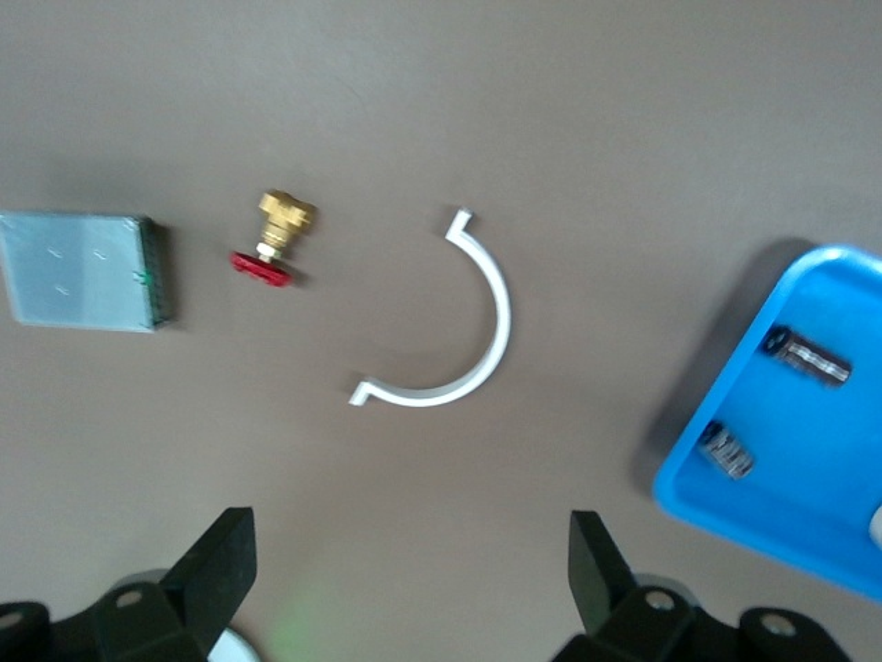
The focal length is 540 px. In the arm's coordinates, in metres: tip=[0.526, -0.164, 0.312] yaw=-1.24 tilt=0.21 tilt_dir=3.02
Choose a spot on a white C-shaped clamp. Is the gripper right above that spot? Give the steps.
White C-shaped clamp: pixel (436, 396)
Spot straight below the gripper: (466, 308)
Error right in the image ≈ -0.027 m
Error up in the image ≈ -0.075 m
Image right, in the arm's axes = (cos(yaw), sin(yaw)) = (cos(-1.24), sin(-1.24)) = (0.325, -0.946)
Image up, in the arm's axes = (-sin(yaw), cos(yaw)) = (0.946, 0.325)
Move = error right × image right + error up × image up = -0.027 × (0.325, -0.946) + (-0.075) × (0.946, 0.325) = (-0.080, 0.001) m
Goal = tip + move = (0.526, -0.164) + (-0.080, 0.001) = (0.446, -0.163) m
Distance to move = √((-0.080)² + 0.001²) = 0.080 m
Lined up (within 0.02 m)? 0.080 ≥ 0.02, so no
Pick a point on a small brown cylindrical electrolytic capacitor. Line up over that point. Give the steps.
Small brown cylindrical electrolytic capacitor: pixel (791, 348)
Spot straight below the gripper: (466, 308)
Error right in the image ≈ 0.265 m
Error up in the image ≈ -0.025 m
Image right, in the arm's axes = (cos(yaw), sin(yaw)) = (cos(-1.24), sin(-1.24)) = (0.325, -0.946)
Image up, in the arm's axes = (-sin(yaw), cos(yaw)) = (0.946, 0.325)
Move = error right × image right + error up × image up = 0.265 × (0.325, -0.946) + (-0.025) × (0.946, 0.325) = (0.062, -0.259) m
Goal = tip + move = (0.526, -0.164) + (0.062, -0.259) = (0.588, -0.423) m
Distance to move = √(0.062² + (-0.259)²) = 0.266 m
Lined up before the move (within 0.02 m)? 0.266 ≥ 0.02, so no
